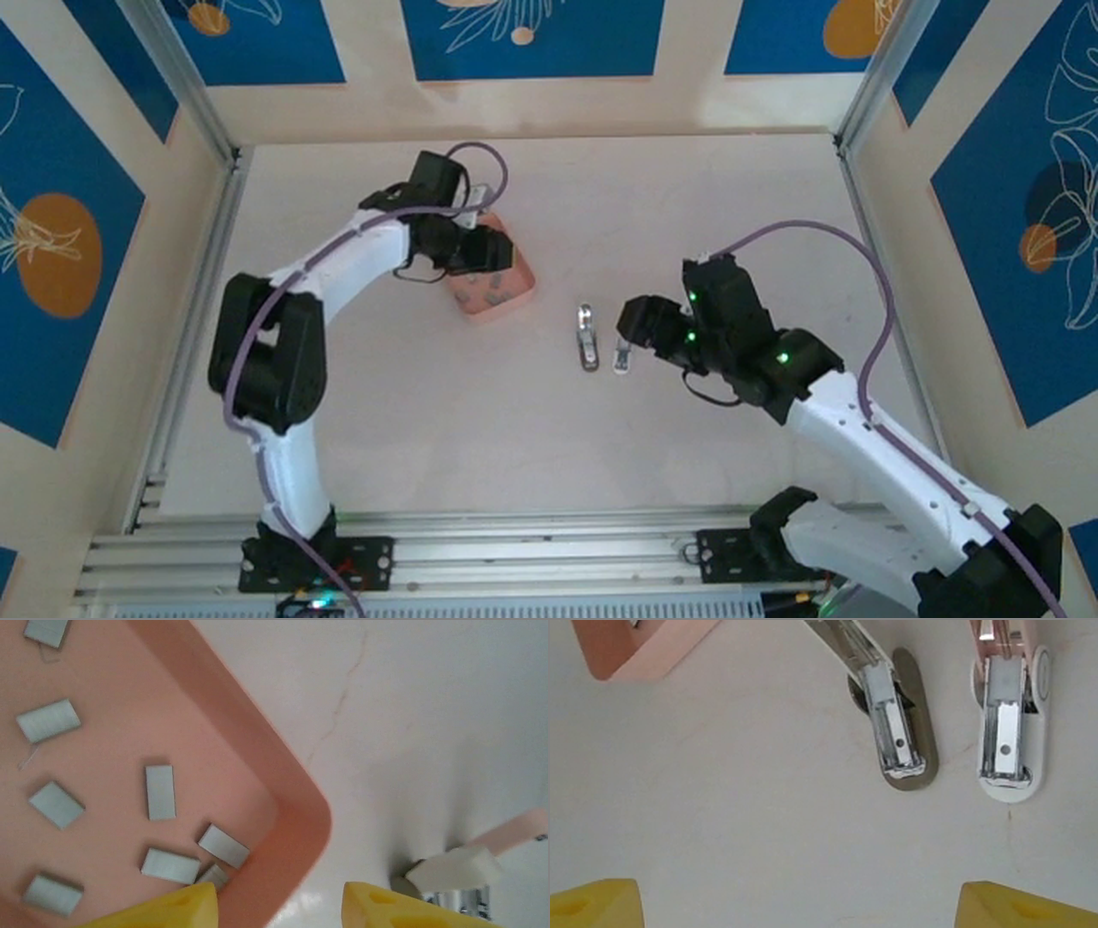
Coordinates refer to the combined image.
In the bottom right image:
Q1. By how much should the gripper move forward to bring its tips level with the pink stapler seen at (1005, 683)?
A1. about 5.5 in

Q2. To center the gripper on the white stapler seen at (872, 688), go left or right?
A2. right

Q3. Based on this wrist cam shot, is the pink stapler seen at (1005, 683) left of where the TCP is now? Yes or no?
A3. no

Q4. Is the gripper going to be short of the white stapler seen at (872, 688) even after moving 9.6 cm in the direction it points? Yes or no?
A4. yes

